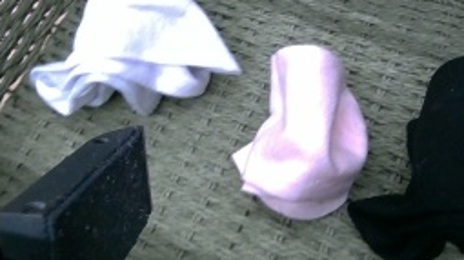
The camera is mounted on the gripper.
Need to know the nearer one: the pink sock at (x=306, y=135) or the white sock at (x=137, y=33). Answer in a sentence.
Checking the pink sock at (x=306, y=135) against the white sock at (x=137, y=33), the one with less depth is the pink sock.
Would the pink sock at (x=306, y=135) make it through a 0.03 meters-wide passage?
no
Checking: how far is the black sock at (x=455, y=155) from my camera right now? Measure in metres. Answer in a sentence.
The camera sees the black sock at (x=455, y=155) at a depth of 0.173 meters.
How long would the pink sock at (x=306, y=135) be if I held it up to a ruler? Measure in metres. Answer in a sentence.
A ruler laid along the pink sock at (x=306, y=135) would read about 0.088 meters.
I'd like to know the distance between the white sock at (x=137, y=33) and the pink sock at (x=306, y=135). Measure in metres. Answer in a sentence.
The estimated distance from the pink sock at (x=306, y=135) to the white sock at (x=137, y=33) is 0.112 meters.
